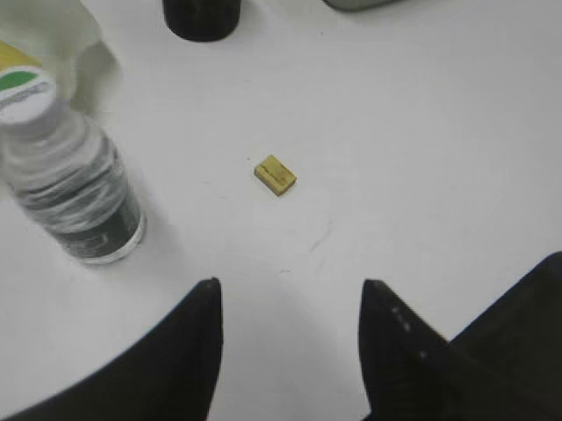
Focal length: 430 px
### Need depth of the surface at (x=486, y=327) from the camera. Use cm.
33.8 cm

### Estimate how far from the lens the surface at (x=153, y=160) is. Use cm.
36.6 cm

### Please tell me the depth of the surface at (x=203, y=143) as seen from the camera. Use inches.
14.9 in

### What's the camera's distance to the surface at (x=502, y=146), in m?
0.419 m

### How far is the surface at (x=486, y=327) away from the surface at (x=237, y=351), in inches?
7.6 in

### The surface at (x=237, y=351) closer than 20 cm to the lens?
no

